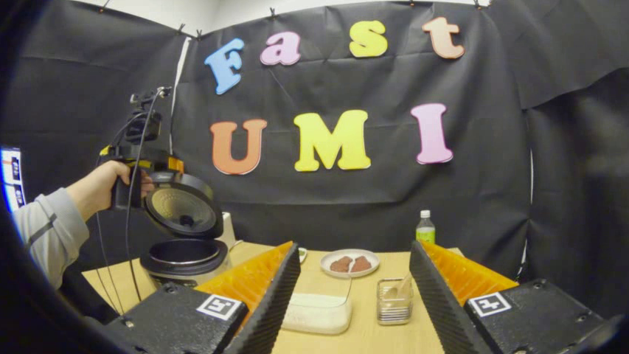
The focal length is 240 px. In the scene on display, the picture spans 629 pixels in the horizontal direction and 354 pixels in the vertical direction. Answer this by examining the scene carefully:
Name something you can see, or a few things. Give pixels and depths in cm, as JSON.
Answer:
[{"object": "rice cooker", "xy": [183, 243], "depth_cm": 57.0}, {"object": "chopstick holder", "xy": [394, 301], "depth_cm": 42.8}]

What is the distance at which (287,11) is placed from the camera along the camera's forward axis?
3.470 feet

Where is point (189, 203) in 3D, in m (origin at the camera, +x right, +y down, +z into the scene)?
(-0.346, 0.091, 0.587)

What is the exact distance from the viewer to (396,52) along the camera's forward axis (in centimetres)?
94.7

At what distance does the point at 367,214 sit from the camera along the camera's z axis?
1.030 metres

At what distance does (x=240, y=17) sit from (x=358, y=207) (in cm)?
204.8

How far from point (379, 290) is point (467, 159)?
29.97 inches

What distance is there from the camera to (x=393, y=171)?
994 mm

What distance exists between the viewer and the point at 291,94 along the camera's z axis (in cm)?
109.3

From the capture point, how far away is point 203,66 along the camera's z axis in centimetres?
117.4

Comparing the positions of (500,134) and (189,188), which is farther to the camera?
(500,134)

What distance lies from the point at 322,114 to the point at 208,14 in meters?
1.967

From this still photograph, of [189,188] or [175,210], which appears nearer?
[189,188]

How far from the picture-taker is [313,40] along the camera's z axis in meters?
1.031

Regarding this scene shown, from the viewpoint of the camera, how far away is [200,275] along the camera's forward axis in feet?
1.354

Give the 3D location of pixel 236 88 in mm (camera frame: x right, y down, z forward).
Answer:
(-436, -521, 1141)

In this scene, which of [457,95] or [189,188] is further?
[457,95]

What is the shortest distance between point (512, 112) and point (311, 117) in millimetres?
963
